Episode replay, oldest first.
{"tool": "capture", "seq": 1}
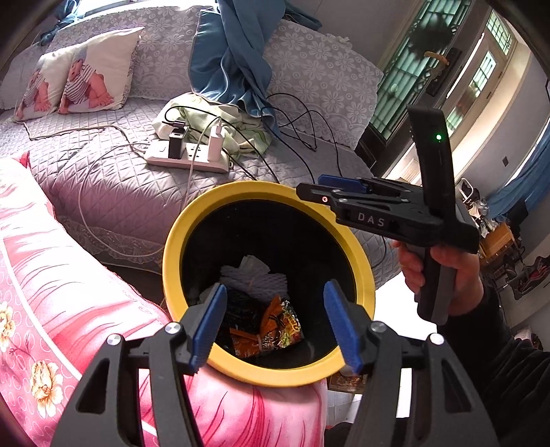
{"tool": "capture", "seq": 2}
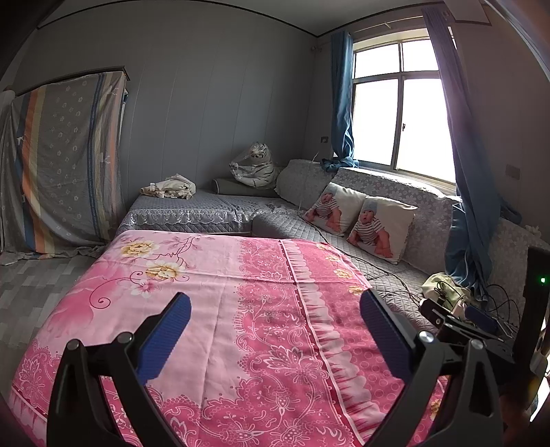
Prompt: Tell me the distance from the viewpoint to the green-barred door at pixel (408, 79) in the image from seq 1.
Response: I'd say 70.6 centimeters.

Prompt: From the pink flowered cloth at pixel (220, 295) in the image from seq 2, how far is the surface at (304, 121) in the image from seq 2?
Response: Around 275.8 centimeters.

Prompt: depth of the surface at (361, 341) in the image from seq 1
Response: Approximately 7.2 centimeters.

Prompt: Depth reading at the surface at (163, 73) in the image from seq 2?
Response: About 154.7 centimeters from the camera.

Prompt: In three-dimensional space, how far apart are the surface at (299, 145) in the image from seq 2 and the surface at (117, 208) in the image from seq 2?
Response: I get 230.5 centimeters.

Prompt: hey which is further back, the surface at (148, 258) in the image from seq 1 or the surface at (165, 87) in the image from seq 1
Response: Farther: the surface at (165, 87) in the image from seq 1

